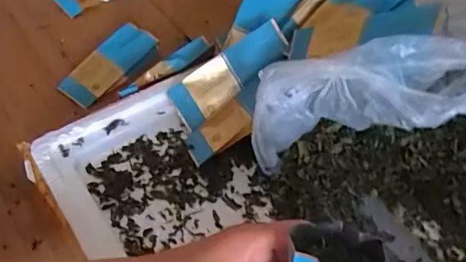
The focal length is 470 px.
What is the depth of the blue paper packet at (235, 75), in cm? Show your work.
Edge pixels: (176, 111), (284, 35)
Physical span ≈ 13.5 cm
Span in the image = √((284 − 176)² + (111 − 35)²) = 132 px
Distance from the camera = focal length × physical span ÷ span in the image = 470 × 13.5 ÷ 132 = 48.1 cm
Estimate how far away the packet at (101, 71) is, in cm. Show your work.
Edge pixels: (71, 100), (150, 32)
Physical span ≈ 12.7 cm
Span in the image = √((150 − 71)² + (100 − 32)²) = 104 px
Distance from the camera = focal length × physical span ÷ span in the image = 470 × 12.7 ÷ 104 = 57.4 cm
